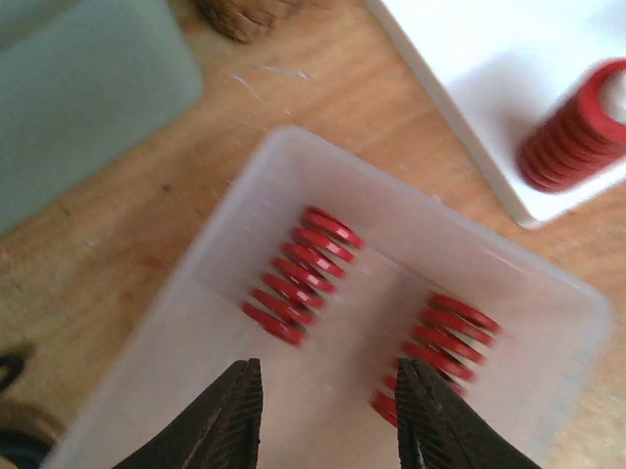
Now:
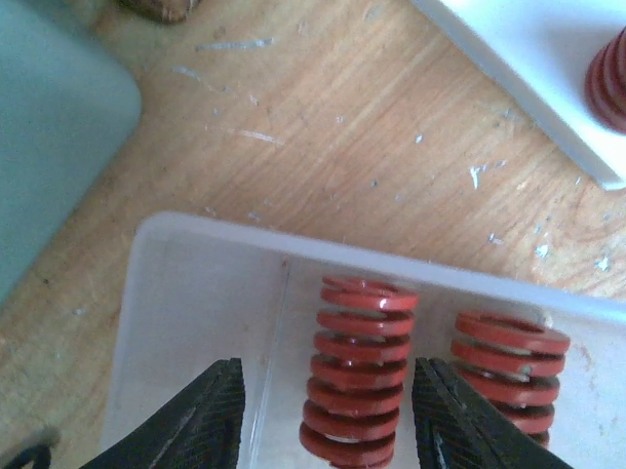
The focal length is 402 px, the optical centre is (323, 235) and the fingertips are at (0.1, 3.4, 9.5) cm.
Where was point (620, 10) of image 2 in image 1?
[545, 111]
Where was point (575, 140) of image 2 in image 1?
[505, 187]
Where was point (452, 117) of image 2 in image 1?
[428, 158]
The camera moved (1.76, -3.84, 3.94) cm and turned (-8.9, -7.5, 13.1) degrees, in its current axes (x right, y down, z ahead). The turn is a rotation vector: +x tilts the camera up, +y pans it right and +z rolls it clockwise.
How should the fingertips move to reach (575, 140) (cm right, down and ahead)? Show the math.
In image 1: (505, 187)
Lens distortion: small
Corrected for the turn = (505, 187) rotated by (8.9, 7.5, -13.1) degrees = (556, 65)
Parallax in y = 65 - 140 = -75 px
Pixels from centre = 65 - 235 = -170 px
Depth = (focal length × move down - pixels from centre × move ahead) / parallax = (402 × (-3.84) - (-170) × 3.94) / (-75) = (-1543.68 - (-669.8)) / (-75) = -873.88 / (-75) = 11.7 cm
Right of the camera = (x - centre x) × depth / focal length = (575 - 323) × 11.7 / 402 = 7.3 cm
Down from the camera = (y - centre y) × depth / focal length = (140 - 235) × 11.7 / 402 = -2.8 cm
Offset = (right, down, depth) - fingertips = (7.3, -2.8, 11.7) - (0.1, 3.4, 9.5) = (7.2, -6.2, 2.2) cm
If I closed now, would that point be between the fingertips? no
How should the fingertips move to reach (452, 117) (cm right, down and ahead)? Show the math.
In image 1: (428, 158)
Lens distortion: small
Corrected for the turn = (428, 158) rotated by (8.9, 7.5, -13.1) degrees = (463, 56)
Parallax in y = 56 - 117 = -61 px
Pixels from centre = 56 - 235 = -179 px
Depth = (focal length × move down - pixels from centre × move ahead) / parallax = (402 × (-3.84) - (-179) × 3.94) / (-61) = (-1543.68 - (-705.26)) / (-61) = -838.42 / (-61) = 13.7 cm
Right of the camera = (x - centre x) × depth / focal length = (452 - 323) × 13.7 / 402 = 4.4 cm
Down from the camera = (y - centre y) × depth / focal length = (117 - 235) × 13.7 / 402 = -4.0 cm
Offset = (right, down, depth) - fingertips = (4.4, -4.0, 13.7) - (0.1, 3.4, 9.5) = (4.3, -7.4, 4.2) cm
If I closed now, would that point be between the fingertips? no
